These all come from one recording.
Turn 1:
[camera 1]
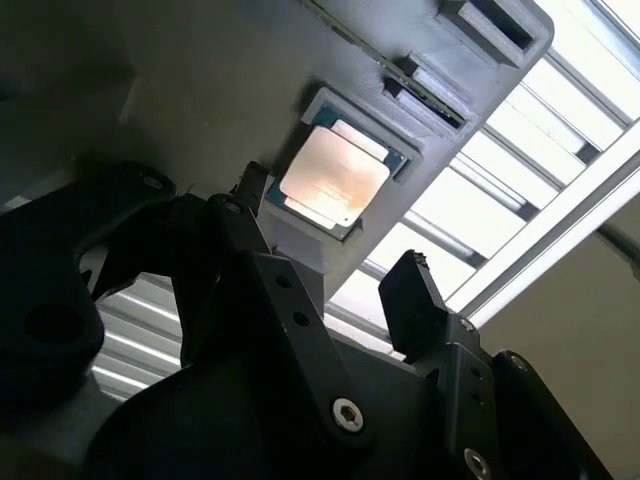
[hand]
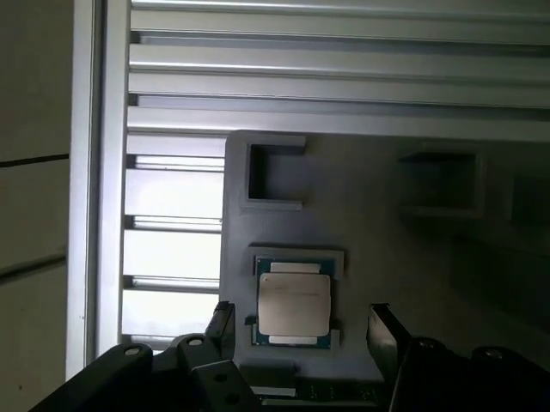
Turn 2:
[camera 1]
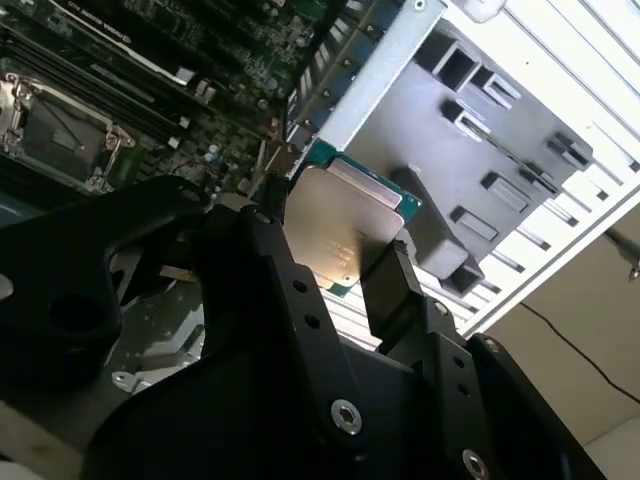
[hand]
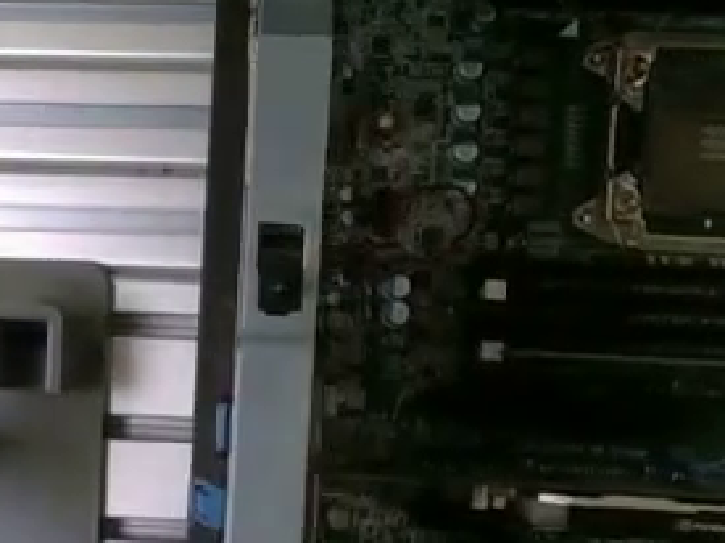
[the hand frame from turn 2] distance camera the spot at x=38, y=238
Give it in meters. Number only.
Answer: 0.391
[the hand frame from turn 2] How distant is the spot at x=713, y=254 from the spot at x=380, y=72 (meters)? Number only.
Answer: 0.133
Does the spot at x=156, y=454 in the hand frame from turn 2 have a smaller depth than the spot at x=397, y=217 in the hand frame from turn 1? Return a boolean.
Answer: False
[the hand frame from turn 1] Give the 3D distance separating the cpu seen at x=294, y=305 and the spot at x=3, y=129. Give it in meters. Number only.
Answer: 1.225
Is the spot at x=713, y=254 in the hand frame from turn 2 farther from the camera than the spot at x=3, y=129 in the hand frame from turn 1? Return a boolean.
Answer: False
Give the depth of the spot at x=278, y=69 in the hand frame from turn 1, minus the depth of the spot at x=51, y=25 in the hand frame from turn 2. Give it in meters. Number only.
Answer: -0.185
